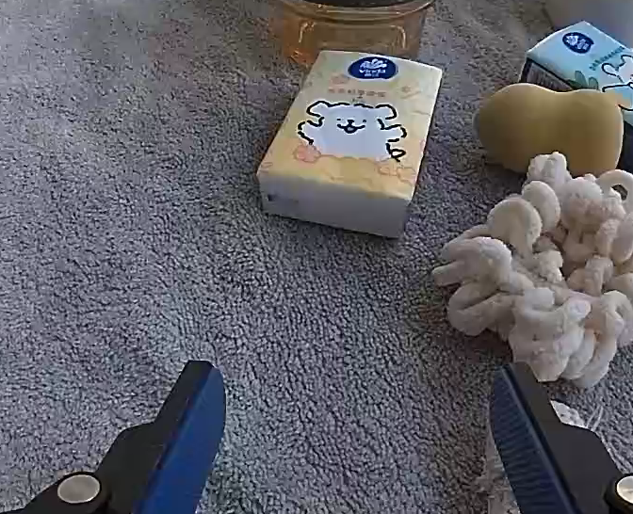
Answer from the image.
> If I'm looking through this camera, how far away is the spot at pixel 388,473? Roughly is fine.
6in
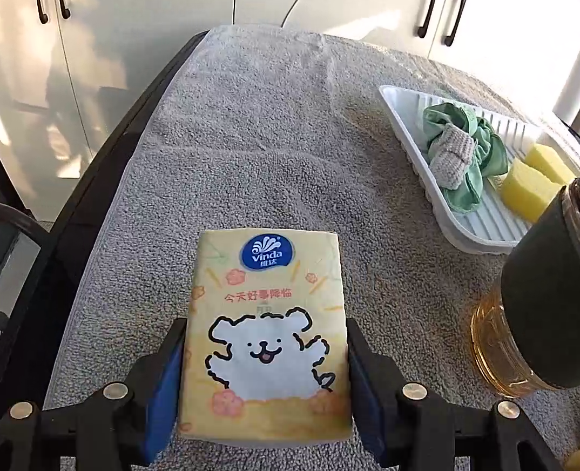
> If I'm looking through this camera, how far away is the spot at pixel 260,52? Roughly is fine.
15in
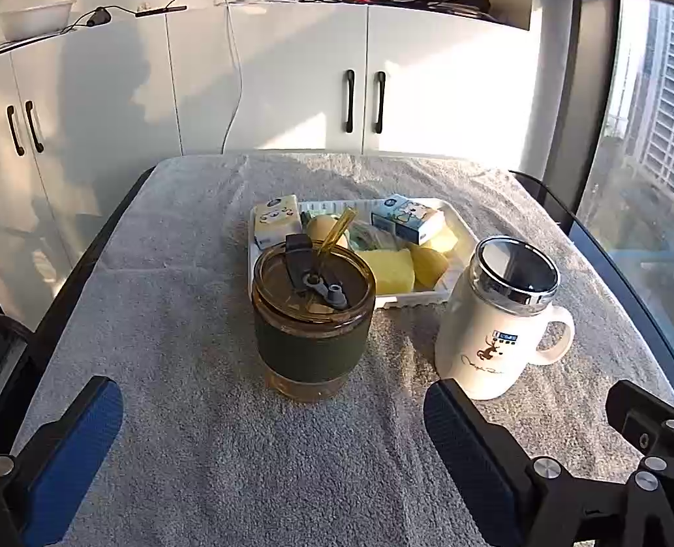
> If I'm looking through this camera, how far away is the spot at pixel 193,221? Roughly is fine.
21in
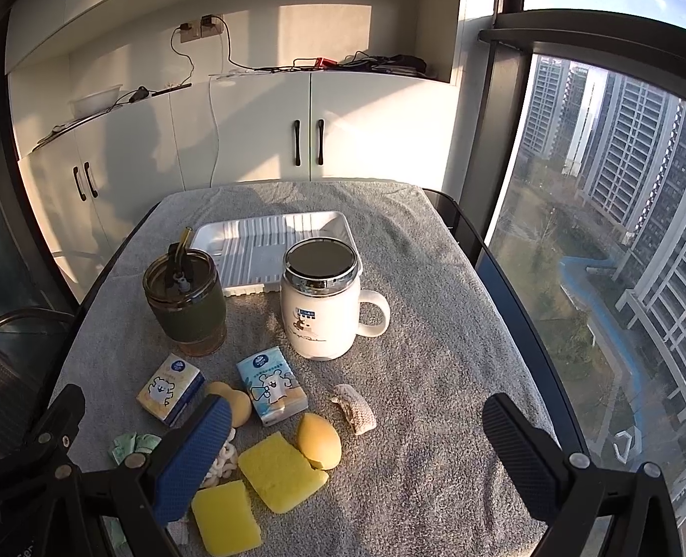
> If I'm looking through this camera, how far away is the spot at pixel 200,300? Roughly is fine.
12in
